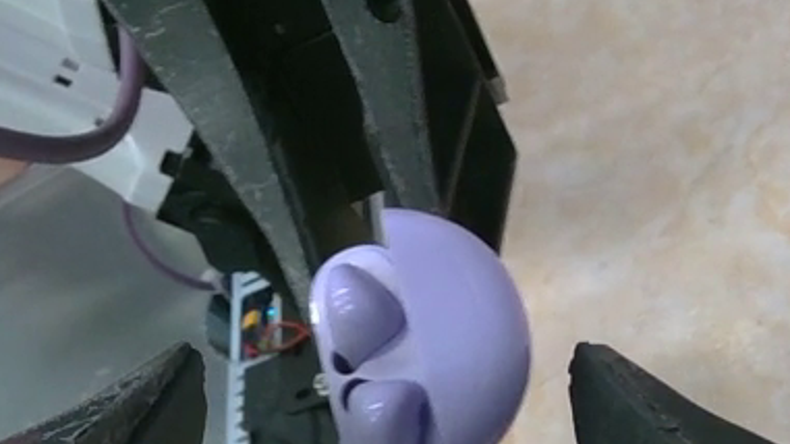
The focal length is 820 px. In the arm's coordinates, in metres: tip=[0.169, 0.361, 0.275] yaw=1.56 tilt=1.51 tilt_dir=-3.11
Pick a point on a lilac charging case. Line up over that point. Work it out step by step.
Lilac charging case: pixel (421, 333)
Where the gripper would land: (394, 357)
Error right in the picture ≈ 0.014 m
Error up in the picture ≈ -0.008 m, after correcting for the viewing angle (in raw pixels, the point is above the landing spot)
Picture right, in the arm's axes = (cos(yaw), sin(yaw)) = (cos(1.56), sin(1.56)) = (0.011, 1.000)
Picture up, in the arm's axes = (-sin(yaw), cos(yaw)) = (-1.000, 0.011)
Move = error right × picture right + error up × picture up = 0.014 × (0.011, 1.000) + (-0.008) × (-1.000, 0.011) = (0.008, 0.014) m
New position = tip + move = (0.169, 0.361) + (0.008, 0.014) = (0.177, 0.375) m
Distance to move = √(0.008² + 0.014²) = 0.016 m
Lined up already (within 0.02 m)? 0.016 < 0.02, so yes
